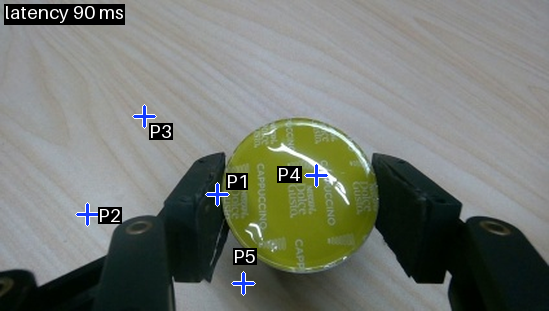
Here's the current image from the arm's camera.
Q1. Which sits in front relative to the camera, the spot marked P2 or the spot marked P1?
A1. The spot marked P1

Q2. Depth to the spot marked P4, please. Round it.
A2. Around 8 cm

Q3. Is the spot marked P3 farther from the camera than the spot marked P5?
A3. Yes

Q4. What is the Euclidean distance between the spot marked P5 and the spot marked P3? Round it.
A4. Around 10 cm

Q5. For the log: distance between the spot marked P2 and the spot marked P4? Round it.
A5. Around 11 cm

